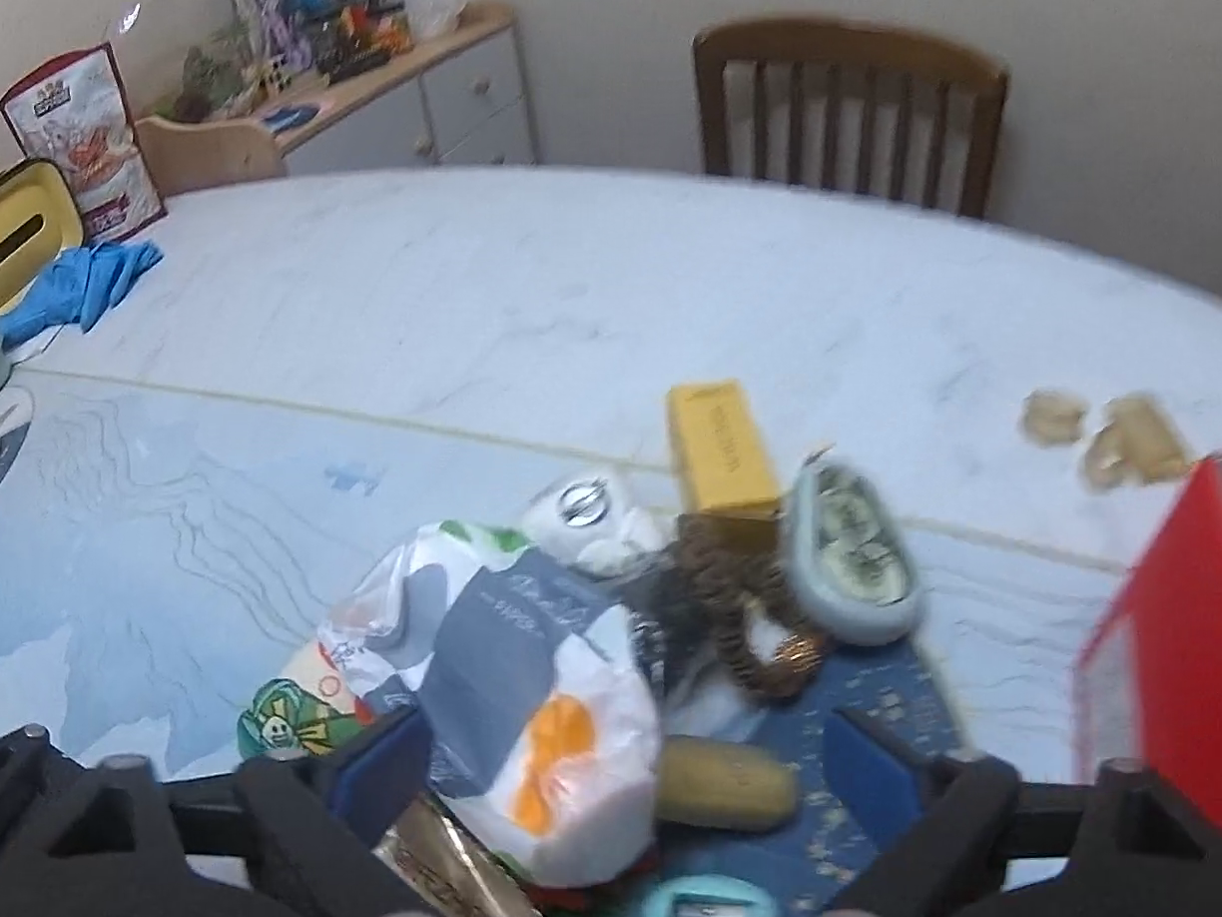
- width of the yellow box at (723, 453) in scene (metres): 0.035
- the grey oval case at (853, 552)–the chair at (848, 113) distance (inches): 38.8
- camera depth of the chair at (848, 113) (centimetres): 95.9
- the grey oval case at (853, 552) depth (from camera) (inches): 10.5
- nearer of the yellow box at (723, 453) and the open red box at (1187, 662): open red box
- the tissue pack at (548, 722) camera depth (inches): 7.0
